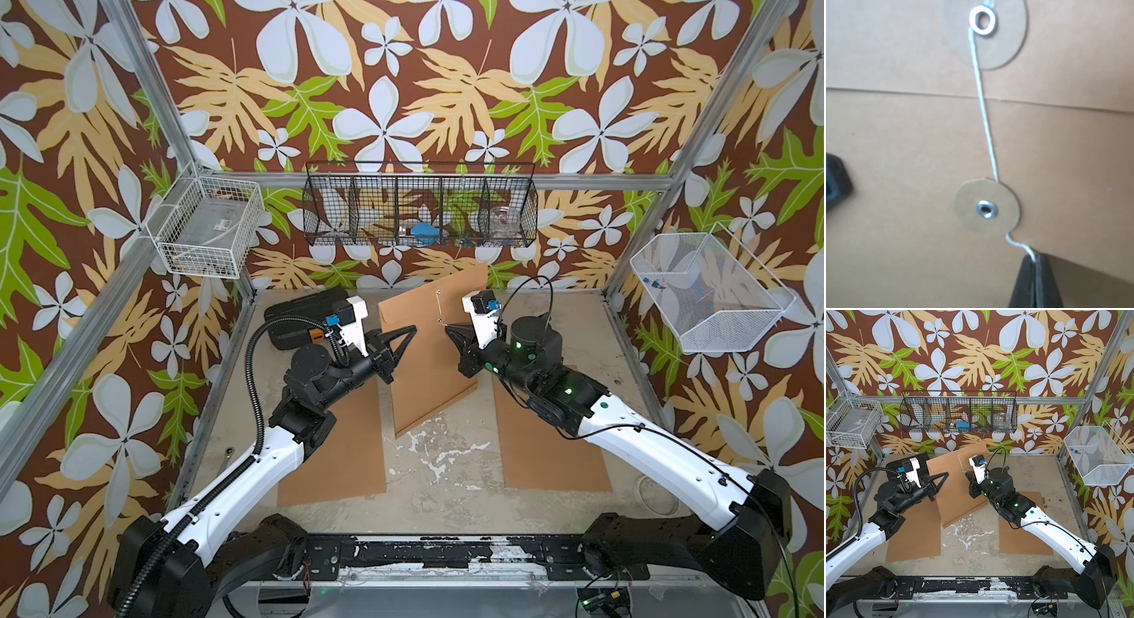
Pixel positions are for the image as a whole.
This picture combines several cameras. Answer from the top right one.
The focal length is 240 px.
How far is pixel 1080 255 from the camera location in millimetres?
83

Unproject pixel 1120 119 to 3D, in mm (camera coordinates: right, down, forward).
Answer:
(39, -9, 59)

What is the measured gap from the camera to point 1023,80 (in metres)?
0.064

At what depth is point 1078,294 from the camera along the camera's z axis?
3.54 inches

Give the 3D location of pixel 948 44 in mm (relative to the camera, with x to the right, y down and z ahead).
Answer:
(-8, -28, 67)

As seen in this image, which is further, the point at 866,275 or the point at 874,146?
the point at 866,275

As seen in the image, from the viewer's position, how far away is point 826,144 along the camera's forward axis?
9.8 centimetres

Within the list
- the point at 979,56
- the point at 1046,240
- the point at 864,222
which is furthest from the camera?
the point at 864,222

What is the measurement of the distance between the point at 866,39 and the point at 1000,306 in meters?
0.107

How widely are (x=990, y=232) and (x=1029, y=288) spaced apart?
22 millimetres

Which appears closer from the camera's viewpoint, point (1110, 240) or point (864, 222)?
point (1110, 240)

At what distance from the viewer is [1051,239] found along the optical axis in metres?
0.084

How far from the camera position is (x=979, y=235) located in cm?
9.3

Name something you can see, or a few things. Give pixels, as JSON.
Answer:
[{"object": "string", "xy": [986, 129]}]

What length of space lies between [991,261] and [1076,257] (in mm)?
33

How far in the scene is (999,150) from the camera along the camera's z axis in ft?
0.250

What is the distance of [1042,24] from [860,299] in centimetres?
14.5

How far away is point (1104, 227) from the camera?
2.94 inches
